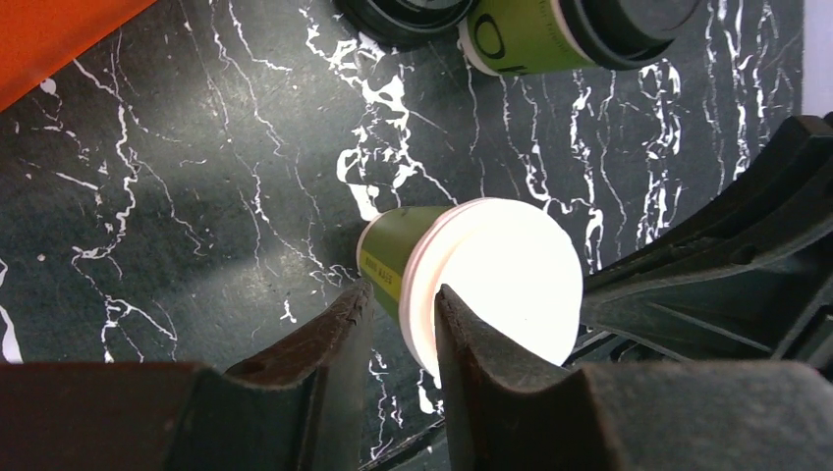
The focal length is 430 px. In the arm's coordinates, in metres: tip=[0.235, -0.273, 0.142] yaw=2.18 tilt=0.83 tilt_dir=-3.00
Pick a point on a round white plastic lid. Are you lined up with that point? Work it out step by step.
Round white plastic lid: at (495, 250)
Going straight down, the gripper lands at: (313, 240)
Gap right in the picture ≈ 0.047 m
Gap up in the picture ≈ 0.008 m, ignoring height (the point only appears below the landing spot because of the viewpoint)
Picture right, in the arm's axes = (cos(yaw), sin(yaw)) = (cos(2.18), sin(2.18)) = (-0.572, 0.820)
Picture up, in the arm's axes = (-sin(yaw), cos(yaw)) = (-0.820, -0.572)
Move = gap right × picture right + gap up × picture up = 0.047 × (-0.572, 0.820) + 0.008 × (-0.820, -0.572) = (-0.033, 0.034) m
Target = tip + move = (0.235, -0.273) + (-0.033, 0.034) = (0.202, -0.239) m
Distance to move = √((-0.033)² + 0.034²) = 0.047 m
Lined up (within 0.02 m)? 0.047 ≥ 0.02, so no
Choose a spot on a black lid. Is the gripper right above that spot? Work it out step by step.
Black lid: at (400, 22)
Going straight down, the gripper lands at: (313, 240)
Gap right in the picture ≈ 0.044 m
Gap up in the picture ≈ 0.124 m
Picture right, in the arm's axes = (cos(yaw), sin(yaw)) = (cos(2.18), sin(2.18)) = (-0.572, 0.820)
Picture up, in the arm's axes = (-sin(yaw), cos(yaw)) = (-0.820, -0.572)
Move = gap right × picture right + gap up × picture up = 0.044 × (-0.572, 0.820) + 0.124 × (-0.820, -0.572) = (-0.127, -0.035) m
Target = tip + move = (0.235, -0.273) + (-0.127, -0.035) = (0.108, -0.308) m
Distance to move = √((-0.127)² + (-0.035)²) = 0.132 m
Lined up (within 0.02 m)? 0.132 ≥ 0.02, so no
